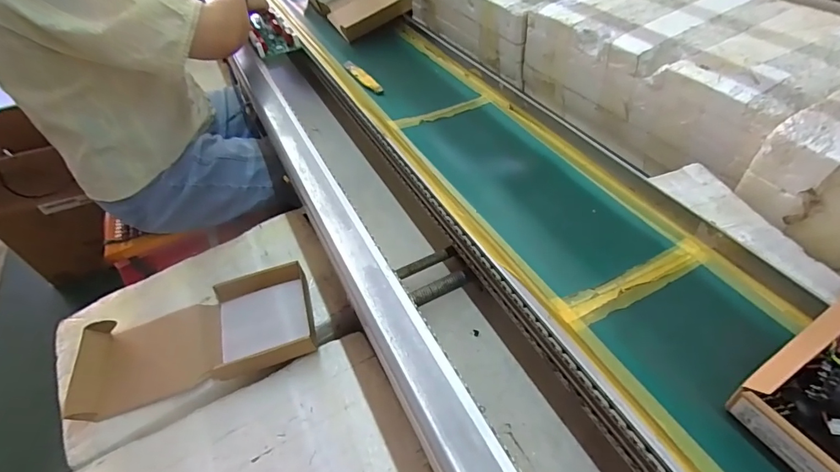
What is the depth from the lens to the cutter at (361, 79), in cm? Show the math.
Edge pixels: (345, 62), (382, 94)
Physical span across the view ~ 8.4 cm
Span in pixels = sqrt((382 - 345)**2 + (94 - 62)**2) = 49 px
Focal length ~ 430 px
Depth = focal length * physical span / span in pixels = 430 * 8.4 / 49 = 73.7 cm
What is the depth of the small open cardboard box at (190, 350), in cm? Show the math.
Edge pixels: (68, 384), (312, 307)
Physical span across the view ~ 39.4 cm
Span in pixels = sqrt((312 - 68)**2 + (384 - 307)**2) = 256 px
Depth = focal length * physical span / span in pixels = 430 * 39.4 / 256 = 66.2 cm
